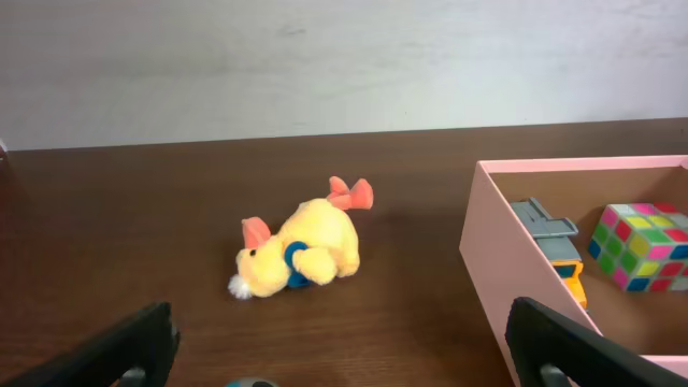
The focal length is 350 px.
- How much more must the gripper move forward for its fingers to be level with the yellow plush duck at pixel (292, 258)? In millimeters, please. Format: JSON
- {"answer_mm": 172}
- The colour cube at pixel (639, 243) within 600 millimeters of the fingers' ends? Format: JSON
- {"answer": true}
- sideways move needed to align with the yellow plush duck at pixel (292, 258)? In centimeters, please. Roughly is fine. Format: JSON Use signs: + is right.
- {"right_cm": -4}
